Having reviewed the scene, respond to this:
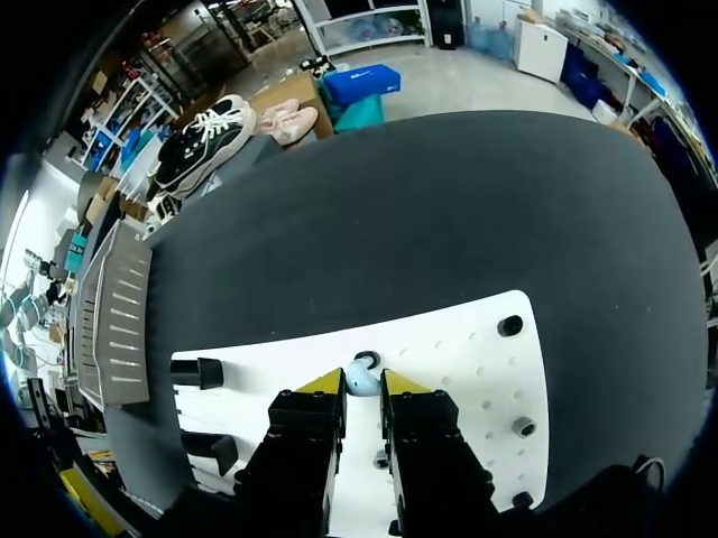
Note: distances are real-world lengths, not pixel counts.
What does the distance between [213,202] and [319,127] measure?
737 millimetres

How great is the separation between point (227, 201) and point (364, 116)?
886 millimetres

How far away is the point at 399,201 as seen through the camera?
0.162m

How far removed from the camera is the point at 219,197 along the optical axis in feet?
0.735

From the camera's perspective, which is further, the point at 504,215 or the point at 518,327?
the point at 504,215

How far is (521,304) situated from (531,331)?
17 millimetres

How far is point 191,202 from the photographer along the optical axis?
44.6cm

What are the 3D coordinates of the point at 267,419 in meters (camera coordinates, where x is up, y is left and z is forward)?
(-0.094, 0.065, 0.131)

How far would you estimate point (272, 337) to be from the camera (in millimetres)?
156

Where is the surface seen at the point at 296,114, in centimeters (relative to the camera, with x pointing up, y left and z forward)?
(48.0, 19.3, 53.8)

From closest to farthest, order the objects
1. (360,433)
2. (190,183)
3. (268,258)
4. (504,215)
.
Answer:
(360,433) → (504,215) → (268,258) → (190,183)

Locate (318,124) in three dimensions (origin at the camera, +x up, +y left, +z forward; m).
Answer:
(0.599, 0.175, 0.750)

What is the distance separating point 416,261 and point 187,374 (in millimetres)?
181

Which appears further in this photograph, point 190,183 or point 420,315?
point 190,183

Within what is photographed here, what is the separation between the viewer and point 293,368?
5.41 inches

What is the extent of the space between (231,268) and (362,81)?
42.44 inches

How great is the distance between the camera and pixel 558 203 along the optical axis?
0.430ft

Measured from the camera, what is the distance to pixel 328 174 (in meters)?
0.187

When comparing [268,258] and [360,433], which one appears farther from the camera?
[268,258]

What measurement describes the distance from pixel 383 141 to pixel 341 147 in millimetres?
39

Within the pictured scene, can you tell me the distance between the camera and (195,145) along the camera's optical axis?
37.2 centimetres

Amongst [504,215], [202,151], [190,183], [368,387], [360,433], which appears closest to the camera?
[368,387]

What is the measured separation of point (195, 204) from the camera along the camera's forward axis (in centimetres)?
23.9
